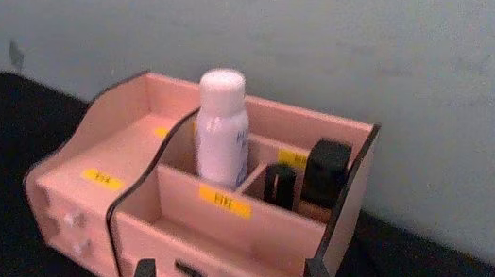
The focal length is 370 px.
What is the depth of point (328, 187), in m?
0.274
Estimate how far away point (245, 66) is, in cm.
46.5
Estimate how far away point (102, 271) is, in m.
0.365
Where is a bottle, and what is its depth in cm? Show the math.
Position in the image: (222, 119)
Edge pixels: (221, 69), (221, 186)
Apparent size = 186 − 69 = 117 px
Actual size ≈ 9.9 cm
Depth = focal length × actual size / apparent size = 370 × 9.9 / 117 = 31.3 cm
